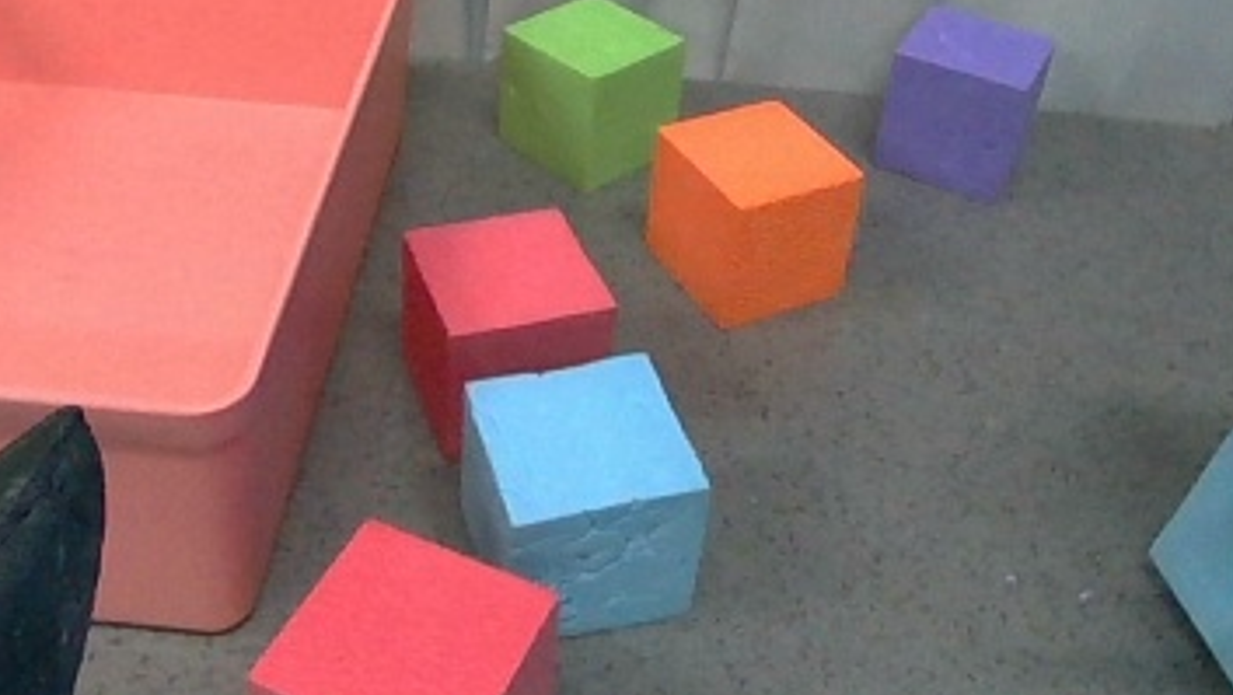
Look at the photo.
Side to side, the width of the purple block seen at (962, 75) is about 63 mm.
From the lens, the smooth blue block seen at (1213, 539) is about 399 mm away.
